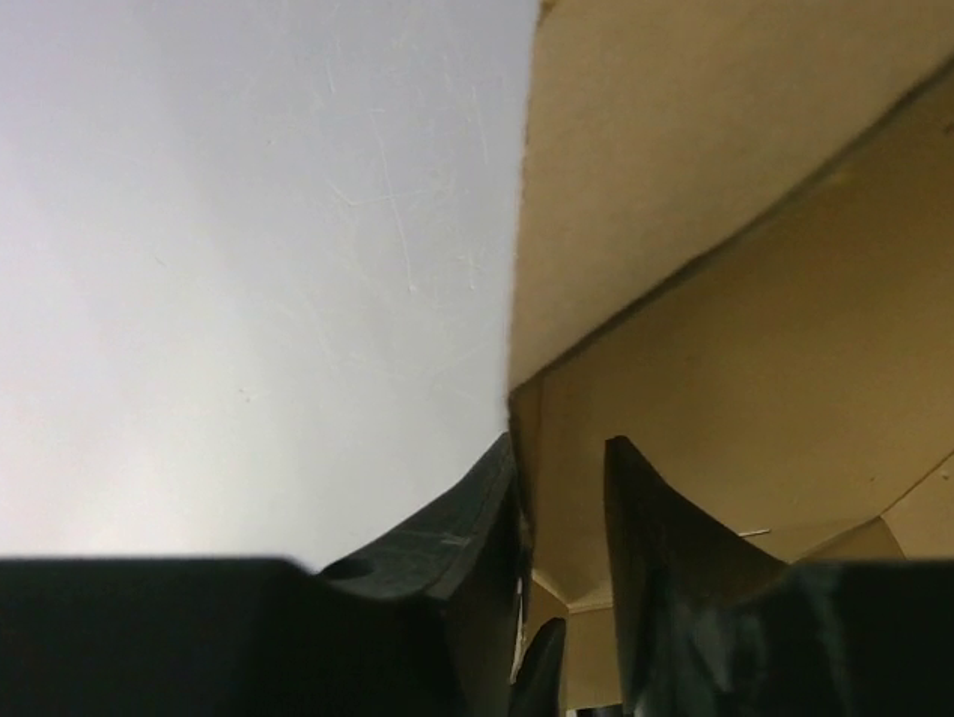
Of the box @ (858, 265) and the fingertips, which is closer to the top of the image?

the box @ (858, 265)

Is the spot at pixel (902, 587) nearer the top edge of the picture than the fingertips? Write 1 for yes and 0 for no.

0

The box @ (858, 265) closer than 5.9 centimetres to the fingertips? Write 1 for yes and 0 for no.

0

